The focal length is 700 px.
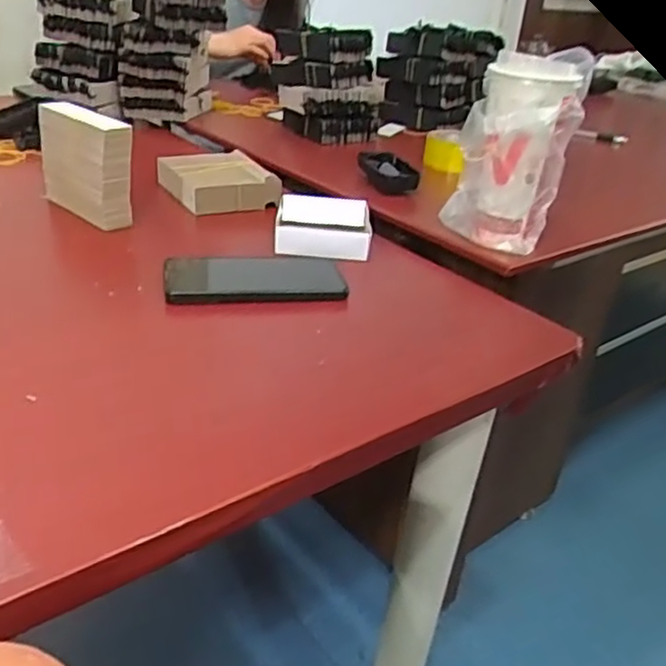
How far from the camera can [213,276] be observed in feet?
2.065

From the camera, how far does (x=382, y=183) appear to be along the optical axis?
2.732ft

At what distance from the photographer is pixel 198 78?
3.610 ft

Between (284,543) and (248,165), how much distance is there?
31.96 inches

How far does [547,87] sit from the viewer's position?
0.618 m

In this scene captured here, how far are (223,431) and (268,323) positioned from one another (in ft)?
0.446

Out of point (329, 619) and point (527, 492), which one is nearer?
point (329, 619)

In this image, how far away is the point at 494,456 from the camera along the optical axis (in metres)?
1.347

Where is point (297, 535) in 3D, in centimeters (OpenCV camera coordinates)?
(-7.1, 40.1, 138.0)

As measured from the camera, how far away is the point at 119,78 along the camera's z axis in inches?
41.45

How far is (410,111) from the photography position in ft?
3.725

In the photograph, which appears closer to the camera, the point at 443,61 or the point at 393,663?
the point at 393,663

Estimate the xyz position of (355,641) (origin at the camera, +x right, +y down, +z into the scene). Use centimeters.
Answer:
(3.9, 54.0, 122.1)

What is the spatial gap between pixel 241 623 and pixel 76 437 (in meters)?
0.858

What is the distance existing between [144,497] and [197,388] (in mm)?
102

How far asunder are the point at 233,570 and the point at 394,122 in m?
0.815

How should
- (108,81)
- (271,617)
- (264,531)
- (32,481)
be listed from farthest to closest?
(264,531)
(271,617)
(108,81)
(32,481)

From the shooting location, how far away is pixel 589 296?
1.215m

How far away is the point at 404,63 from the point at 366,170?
1.161ft

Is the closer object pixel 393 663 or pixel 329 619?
pixel 393 663

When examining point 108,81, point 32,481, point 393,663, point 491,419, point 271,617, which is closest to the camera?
point 32,481

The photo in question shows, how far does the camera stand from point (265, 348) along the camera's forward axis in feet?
1.737

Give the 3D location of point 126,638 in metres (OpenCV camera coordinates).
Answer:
(-0.338, 0.500, 1.140)
